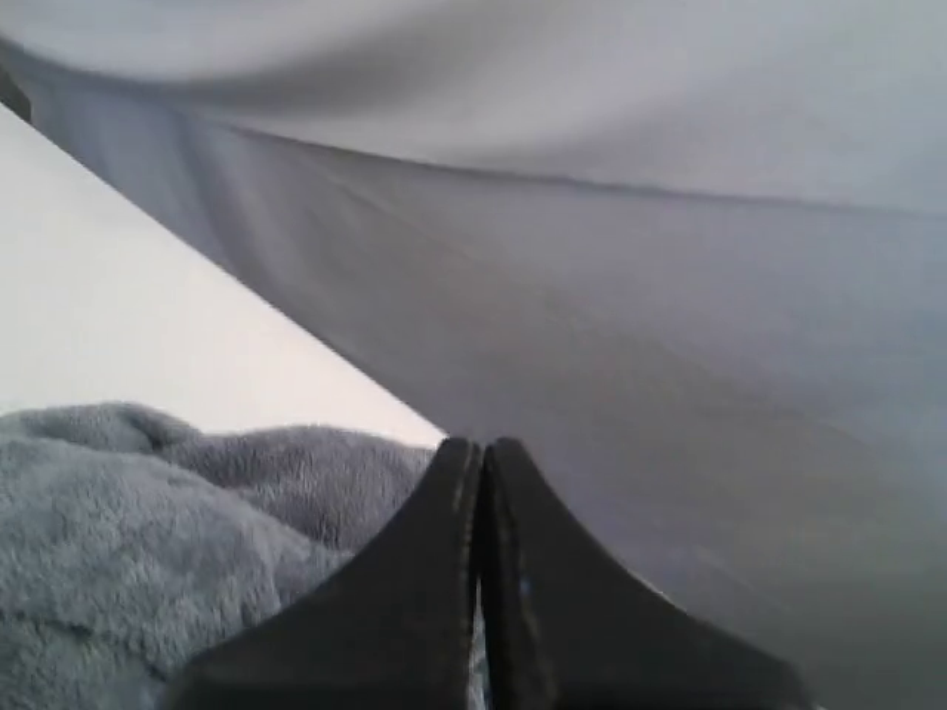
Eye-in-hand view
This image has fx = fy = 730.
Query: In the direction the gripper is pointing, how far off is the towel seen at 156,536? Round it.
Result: 10 centimetres
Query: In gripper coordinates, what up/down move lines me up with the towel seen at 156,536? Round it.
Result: 7 centimetres down
